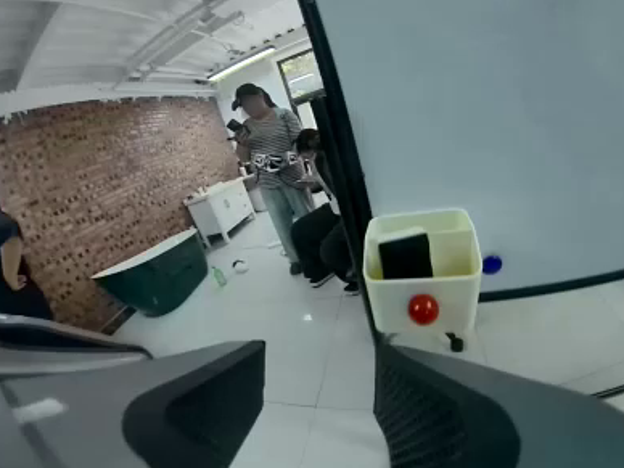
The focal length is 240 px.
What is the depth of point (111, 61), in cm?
188.9
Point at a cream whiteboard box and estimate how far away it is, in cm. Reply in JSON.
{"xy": [455, 287], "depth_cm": 20.7}
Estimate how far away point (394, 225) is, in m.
0.293
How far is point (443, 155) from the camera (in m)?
0.244
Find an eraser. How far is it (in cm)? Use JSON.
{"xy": [406, 256], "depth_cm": 26.1}
